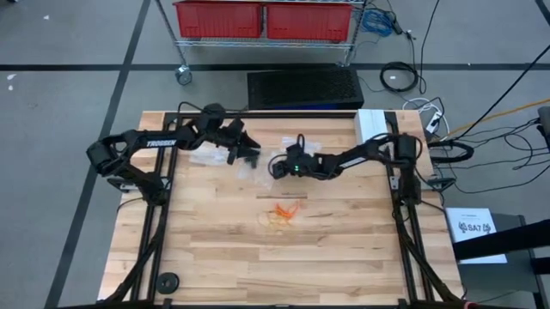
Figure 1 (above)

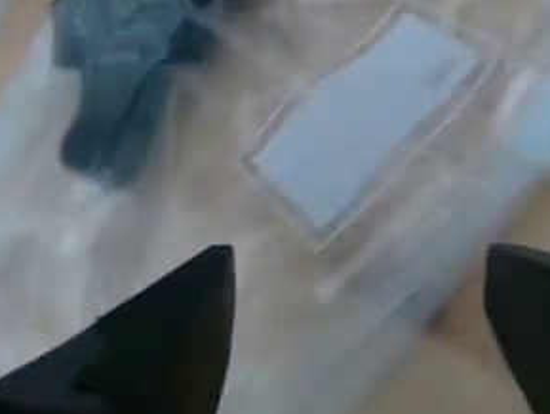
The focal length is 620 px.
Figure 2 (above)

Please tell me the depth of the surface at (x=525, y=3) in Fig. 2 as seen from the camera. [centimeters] 12
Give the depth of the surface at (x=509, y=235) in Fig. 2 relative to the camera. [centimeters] 11
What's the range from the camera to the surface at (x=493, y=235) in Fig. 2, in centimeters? 11
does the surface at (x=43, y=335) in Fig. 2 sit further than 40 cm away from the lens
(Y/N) N
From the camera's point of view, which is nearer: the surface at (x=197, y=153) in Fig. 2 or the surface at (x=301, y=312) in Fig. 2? surface at (x=301, y=312) in Fig. 2
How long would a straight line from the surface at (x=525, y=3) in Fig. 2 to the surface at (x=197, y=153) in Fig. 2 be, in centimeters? 8
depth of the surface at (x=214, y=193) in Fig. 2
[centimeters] 15
